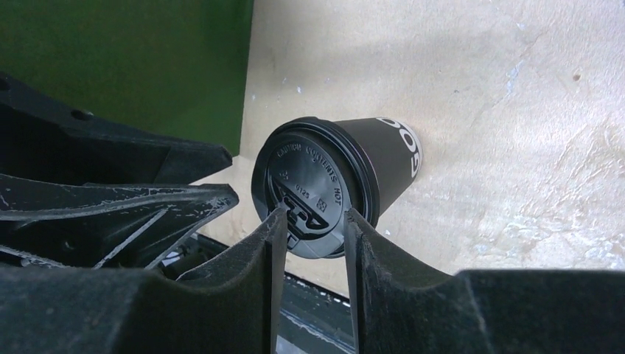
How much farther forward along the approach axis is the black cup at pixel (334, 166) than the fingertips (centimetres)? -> 3.1
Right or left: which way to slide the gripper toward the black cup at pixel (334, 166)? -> right
